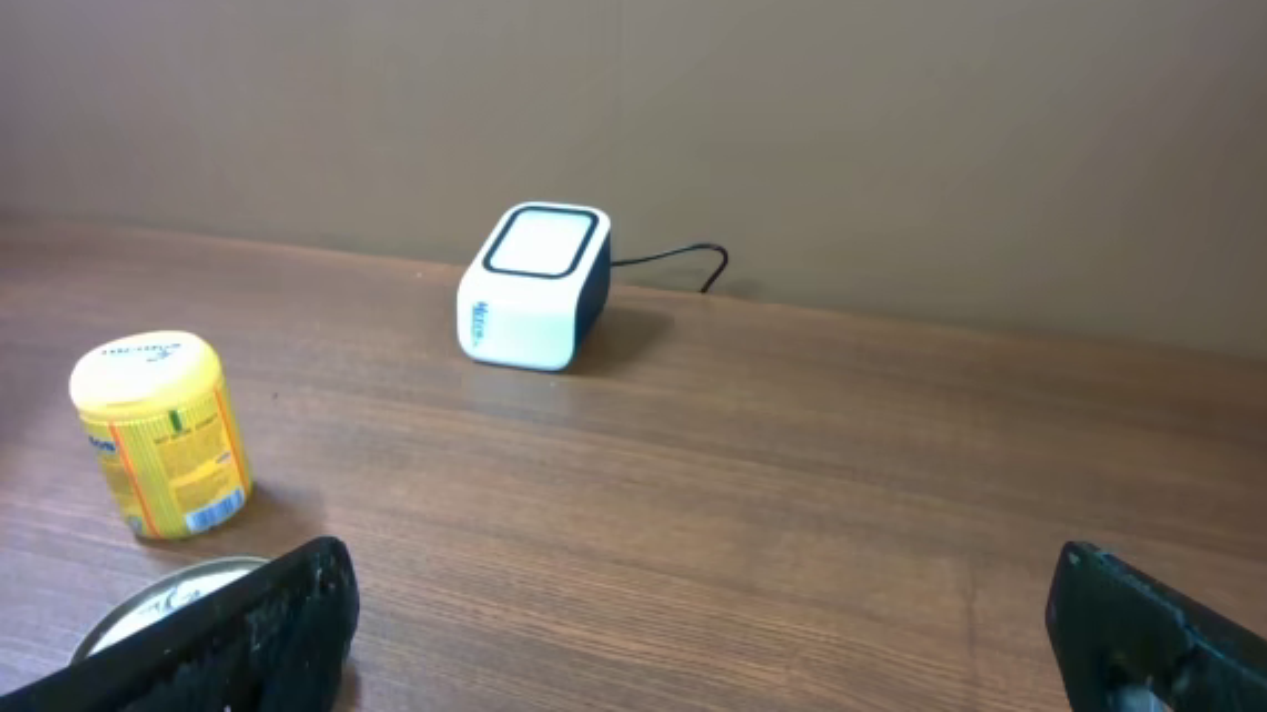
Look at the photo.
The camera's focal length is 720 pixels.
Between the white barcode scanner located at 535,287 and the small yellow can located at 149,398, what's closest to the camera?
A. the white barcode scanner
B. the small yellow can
B

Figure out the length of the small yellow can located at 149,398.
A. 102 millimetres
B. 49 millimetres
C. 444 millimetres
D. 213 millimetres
A

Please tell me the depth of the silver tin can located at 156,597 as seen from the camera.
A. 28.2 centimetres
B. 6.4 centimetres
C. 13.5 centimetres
A

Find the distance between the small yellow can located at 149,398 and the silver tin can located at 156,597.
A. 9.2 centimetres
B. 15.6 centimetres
A

